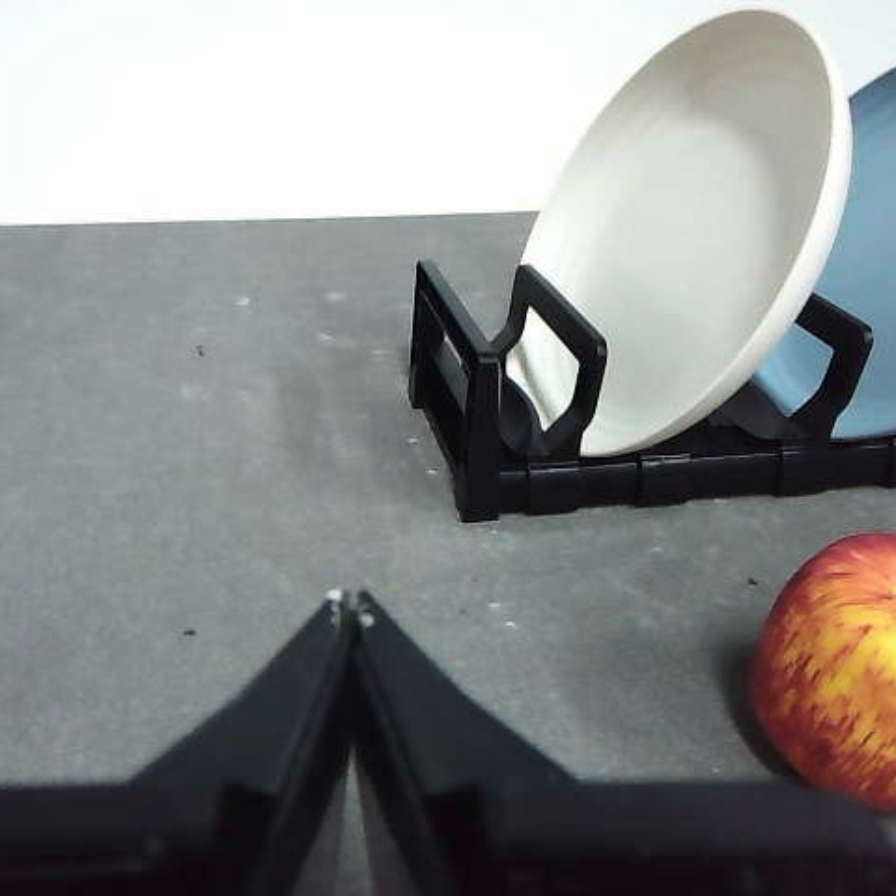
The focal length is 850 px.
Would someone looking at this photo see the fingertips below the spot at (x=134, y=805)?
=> No.
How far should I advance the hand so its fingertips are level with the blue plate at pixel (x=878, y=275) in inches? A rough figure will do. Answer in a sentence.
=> The forward offset of the blue plate at pixel (x=878, y=275) from the gripper's fingertips along the tool axis is 12 inches.
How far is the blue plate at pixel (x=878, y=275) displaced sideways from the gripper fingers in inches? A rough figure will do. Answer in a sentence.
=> The left/right displacement of the blue plate at pixel (x=878, y=275) relative to the tool tip is 10 inches right.
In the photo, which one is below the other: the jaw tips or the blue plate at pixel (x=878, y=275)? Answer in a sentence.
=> The jaw tips appear below the blue plate at pixel (x=878, y=275) in the photo.
